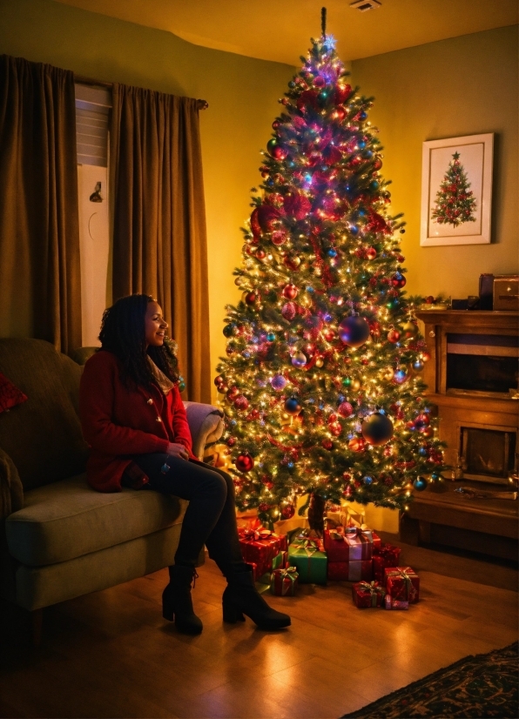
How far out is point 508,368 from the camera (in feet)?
14.1

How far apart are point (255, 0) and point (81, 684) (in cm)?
322

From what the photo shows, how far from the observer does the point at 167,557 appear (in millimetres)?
3287

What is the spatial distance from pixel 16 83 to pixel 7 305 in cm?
105

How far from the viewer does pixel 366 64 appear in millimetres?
5039

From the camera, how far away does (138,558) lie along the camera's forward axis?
10.3ft

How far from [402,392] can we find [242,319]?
0.86m

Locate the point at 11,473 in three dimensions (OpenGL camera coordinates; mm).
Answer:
(-924, -427, -2906)

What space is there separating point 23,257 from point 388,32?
2.43m

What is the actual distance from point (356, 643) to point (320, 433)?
1.07m

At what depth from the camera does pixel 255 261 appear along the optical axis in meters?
3.85

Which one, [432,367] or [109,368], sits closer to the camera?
[109,368]

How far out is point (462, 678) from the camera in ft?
8.73

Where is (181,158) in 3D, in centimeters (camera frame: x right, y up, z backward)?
(-45, 116, -449)

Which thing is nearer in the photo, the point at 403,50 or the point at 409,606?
the point at 409,606

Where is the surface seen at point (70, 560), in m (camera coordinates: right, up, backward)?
(-0.70, -0.74, -2.88)

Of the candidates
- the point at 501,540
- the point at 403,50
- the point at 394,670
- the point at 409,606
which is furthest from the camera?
the point at 403,50

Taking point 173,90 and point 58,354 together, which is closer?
point 58,354

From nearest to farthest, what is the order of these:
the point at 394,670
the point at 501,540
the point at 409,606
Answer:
the point at 394,670
the point at 409,606
the point at 501,540

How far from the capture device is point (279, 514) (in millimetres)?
3775

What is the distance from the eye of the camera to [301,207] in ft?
12.1

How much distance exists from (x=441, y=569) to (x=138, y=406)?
175 cm

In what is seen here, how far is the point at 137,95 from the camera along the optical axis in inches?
167
